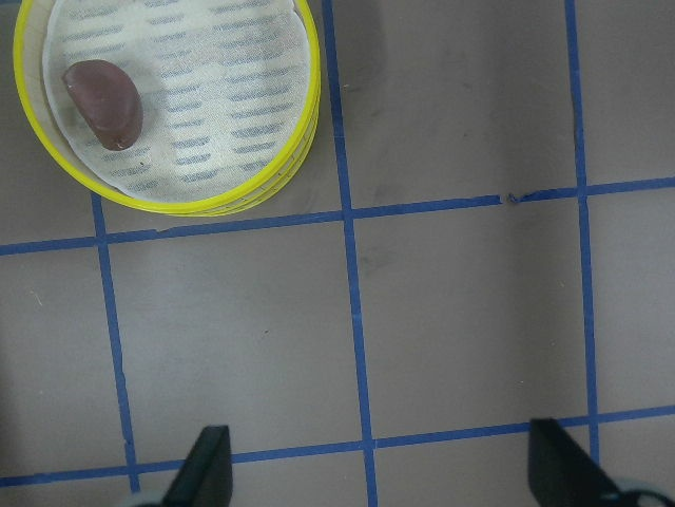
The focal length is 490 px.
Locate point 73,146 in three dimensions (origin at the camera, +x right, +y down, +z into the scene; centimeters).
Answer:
(-21.0, -8.1, 37.8)

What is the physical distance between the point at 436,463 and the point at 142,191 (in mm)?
390

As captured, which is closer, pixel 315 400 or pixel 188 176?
pixel 188 176

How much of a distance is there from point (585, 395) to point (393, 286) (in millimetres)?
232

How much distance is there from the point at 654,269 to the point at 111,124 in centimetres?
52.1

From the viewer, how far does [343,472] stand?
507mm

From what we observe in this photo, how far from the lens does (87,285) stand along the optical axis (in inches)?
19.00

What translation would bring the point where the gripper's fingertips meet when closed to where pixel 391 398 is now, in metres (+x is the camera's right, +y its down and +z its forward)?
(0.038, 0.092, 0.342)

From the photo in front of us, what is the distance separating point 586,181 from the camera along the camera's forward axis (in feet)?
1.590

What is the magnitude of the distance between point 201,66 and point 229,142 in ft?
0.206

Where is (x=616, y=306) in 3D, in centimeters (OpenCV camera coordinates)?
(28.0, 5.8, 49.9)

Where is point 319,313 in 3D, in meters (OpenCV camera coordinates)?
(-0.025, 0.063, 0.492)

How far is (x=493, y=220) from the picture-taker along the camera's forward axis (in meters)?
0.488

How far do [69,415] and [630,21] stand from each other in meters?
0.680

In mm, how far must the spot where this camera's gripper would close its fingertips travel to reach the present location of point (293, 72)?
306

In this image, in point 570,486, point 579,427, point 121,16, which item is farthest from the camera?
point 579,427

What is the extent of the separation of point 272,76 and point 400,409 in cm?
34.3

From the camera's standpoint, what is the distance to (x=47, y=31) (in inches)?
14.40

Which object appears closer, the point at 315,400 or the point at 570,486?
the point at 570,486

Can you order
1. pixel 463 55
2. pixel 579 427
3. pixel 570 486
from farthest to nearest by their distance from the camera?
pixel 579 427, pixel 463 55, pixel 570 486

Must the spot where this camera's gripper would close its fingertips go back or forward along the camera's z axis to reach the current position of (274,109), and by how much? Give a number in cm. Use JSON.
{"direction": "forward", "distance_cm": 22.9}

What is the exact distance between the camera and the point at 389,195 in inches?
19.03

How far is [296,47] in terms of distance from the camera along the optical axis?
0.383 metres

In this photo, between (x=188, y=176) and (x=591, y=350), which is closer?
(x=188, y=176)

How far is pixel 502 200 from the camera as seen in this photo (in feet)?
1.595

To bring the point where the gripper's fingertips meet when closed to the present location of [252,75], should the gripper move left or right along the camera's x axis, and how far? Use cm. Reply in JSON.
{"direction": "left", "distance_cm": 8.3}

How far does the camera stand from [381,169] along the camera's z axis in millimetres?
481
